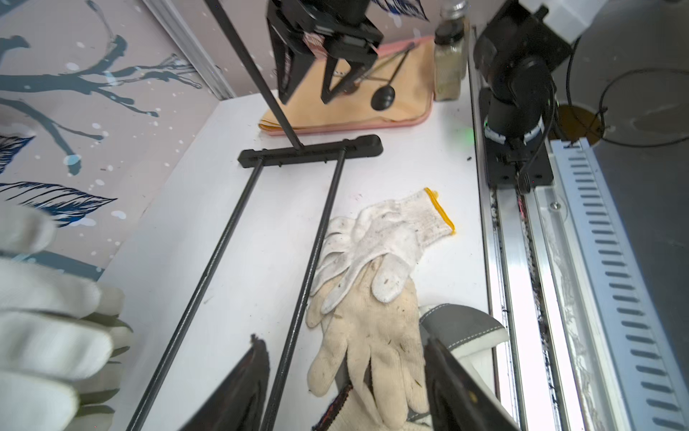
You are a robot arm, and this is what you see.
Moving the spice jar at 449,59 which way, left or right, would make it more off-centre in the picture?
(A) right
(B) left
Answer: (A) right
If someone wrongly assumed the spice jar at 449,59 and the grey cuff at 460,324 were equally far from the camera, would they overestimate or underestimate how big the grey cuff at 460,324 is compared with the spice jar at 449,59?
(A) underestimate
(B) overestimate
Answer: (B) overestimate
